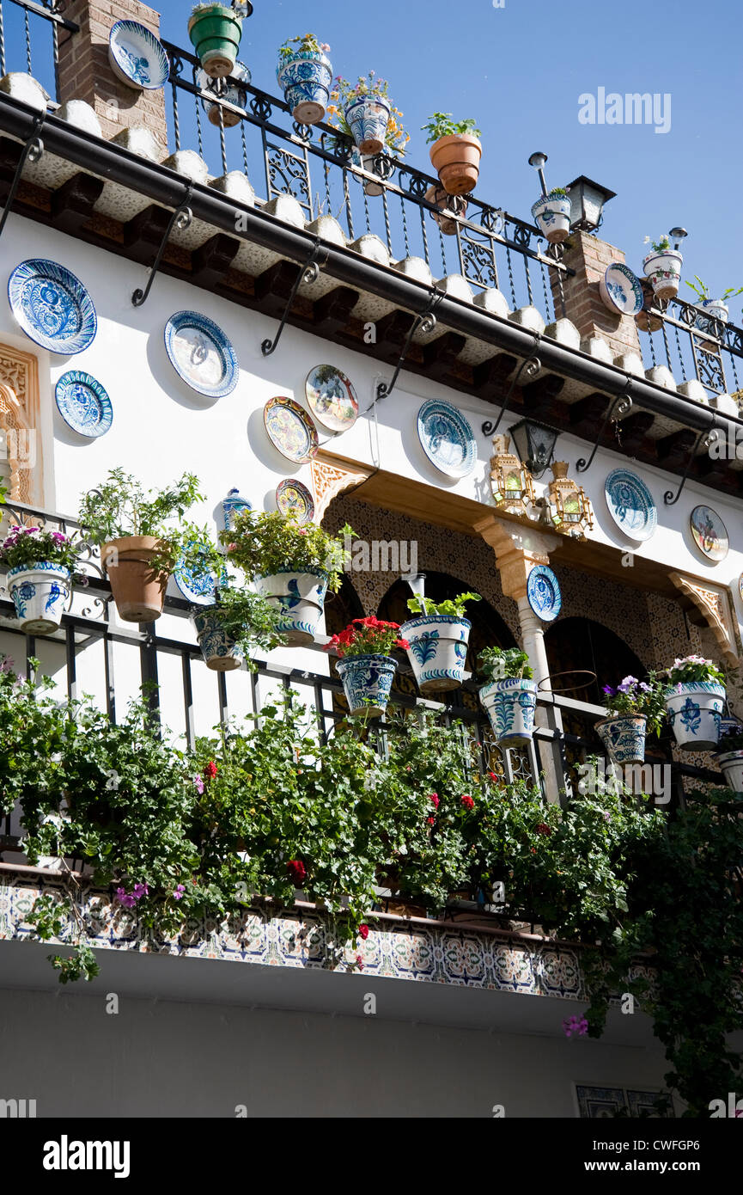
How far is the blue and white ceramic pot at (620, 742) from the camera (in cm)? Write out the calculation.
Endpoints: (594, 726), (646, 726)
True size ≈ 29.7 cm
Size in the image = 646 − 594 = 52 px
Focal length ≈ 1510 px
Distance from the camera = focal length × true size / size in the image = 1510 × 29.7 / 52 = 862.4 cm
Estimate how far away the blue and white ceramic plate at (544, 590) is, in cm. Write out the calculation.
Endpoints: (539, 565), (548, 622)
True size ≈ 37.8 cm
Size in the image = √((548 − 539)² + (622 − 565)²) = 58 px
Distance from the camera = focal length × true size / size in the image = 1510 × 37.8 / 58 = 984.1 cm
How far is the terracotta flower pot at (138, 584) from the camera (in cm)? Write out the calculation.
Endpoints: (134, 536), (134, 622)
True size ≈ 37.1 cm
Size in the image = 622 − 536 = 86 px
Distance from the camera = focal length × true size / size in the image = 1510 × 37.1 / 86 = 651.4 cm
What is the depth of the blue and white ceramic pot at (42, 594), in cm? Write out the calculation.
Endpoints: (38, 562), (38, 635)
True size ≈ 30.2 cm
Size in the image = 635 − 562 = 73 px
Distance from the camera = focal length × true size / size in the image = 1510 × 30.2 / 73 = 624.7 cm
